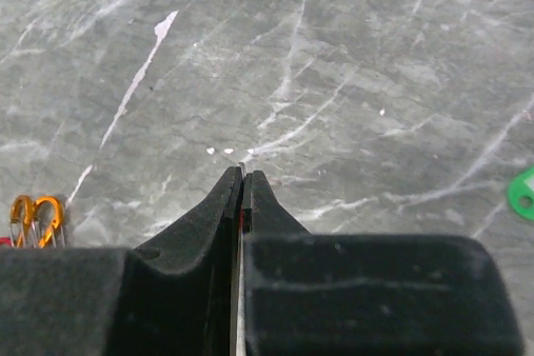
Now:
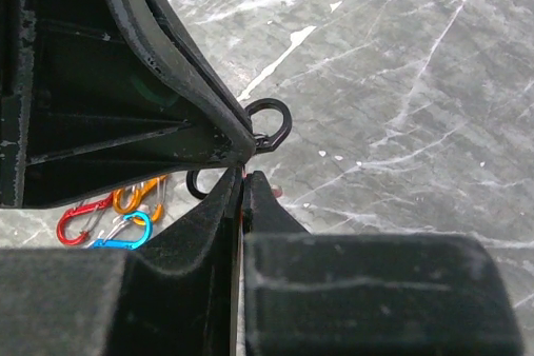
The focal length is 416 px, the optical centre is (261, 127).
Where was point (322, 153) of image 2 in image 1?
[211, 150]
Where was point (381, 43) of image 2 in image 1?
[249, 7]
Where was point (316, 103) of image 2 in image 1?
[194, 97]
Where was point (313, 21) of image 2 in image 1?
[174, 5]
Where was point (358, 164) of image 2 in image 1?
[250, 152]
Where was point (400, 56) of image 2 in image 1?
[272, 15]
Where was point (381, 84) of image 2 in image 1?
[258, 54]
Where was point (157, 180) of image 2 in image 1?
[51, 230]
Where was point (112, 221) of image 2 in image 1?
hidden
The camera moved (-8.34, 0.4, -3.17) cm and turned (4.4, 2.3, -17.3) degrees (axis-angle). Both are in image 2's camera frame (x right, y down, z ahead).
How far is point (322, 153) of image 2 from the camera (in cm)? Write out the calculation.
Match in image 1: (211, 150)
Lens distortion: small
With the camera's turn undone = (211, 150) rotated by (-4.4, -2.3, 17.3) degrees = (184, 163)
Disparity in x = 184 - 322 = -138 px
Pixels from centre = 184 - 261 = -77 px
Depth = (focal length * move right - pixels from centre * move ahead) / disparity = (416 * (-8.34) - (-77) * (-3.17)) / (-138) = (-3469.44 - 244.09) / (-138) = -3713.53 / (-138) = 26.9 cm
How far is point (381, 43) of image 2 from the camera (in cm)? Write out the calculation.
Match in image 1: (249, 7)
Lens distortion: small
With the camera's turn undone = (249, 7) rotated by (-4.4, -2.3, 17.3) degrees = (264, 40)
Disparity in x = 264 - 381 = -117 px
Pixels from centre = 264 - 261 = 3 px
Depth = (focal length * move right - pixels from centre * move ahead) / disparity = (416 * (-8.34) - 3 * (-3.17)) / (-117) = (-3469.44 - (-9.51)) / (-117) = -3459.93 / (-117) = 29.6 cm
